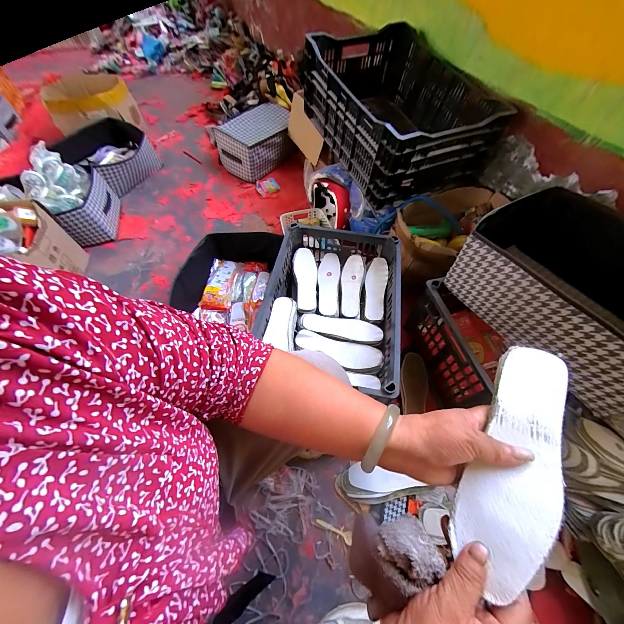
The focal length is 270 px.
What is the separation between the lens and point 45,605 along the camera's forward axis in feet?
0.486

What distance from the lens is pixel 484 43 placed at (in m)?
0.784

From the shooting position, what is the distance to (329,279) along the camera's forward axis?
33.55 inches

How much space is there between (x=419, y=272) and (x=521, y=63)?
24.73 inches

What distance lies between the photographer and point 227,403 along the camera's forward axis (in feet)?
0.974

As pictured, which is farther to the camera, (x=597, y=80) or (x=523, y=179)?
(x=523, y=179)

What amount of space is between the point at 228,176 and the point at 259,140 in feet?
1.050

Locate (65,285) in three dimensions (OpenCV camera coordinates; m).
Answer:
(-0.167, -0.018, 0.180)

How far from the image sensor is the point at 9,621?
13.2 cm

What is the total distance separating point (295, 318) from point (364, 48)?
1.010 meters

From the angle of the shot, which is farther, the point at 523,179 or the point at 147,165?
the point at 147,165

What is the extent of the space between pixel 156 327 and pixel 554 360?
0.403 metres

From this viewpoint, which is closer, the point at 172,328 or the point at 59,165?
the point at 172,328

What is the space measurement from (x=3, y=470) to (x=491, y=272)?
0.705 m

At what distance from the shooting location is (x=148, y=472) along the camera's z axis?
0.670 ft

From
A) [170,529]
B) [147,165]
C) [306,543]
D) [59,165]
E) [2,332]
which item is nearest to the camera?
[2,332]

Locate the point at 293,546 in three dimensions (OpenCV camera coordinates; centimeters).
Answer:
(-4.3, 56.0, 63.5)

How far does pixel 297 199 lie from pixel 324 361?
1.161 meters

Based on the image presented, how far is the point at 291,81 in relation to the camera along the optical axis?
5.199ft

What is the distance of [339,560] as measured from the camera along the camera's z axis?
2.035 ft

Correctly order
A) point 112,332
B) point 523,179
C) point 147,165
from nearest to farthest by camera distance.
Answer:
point 112,332
point 523,179
point 147,165

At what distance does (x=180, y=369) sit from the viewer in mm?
235

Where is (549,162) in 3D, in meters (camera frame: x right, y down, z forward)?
(0.680, -0.428, 0.760)
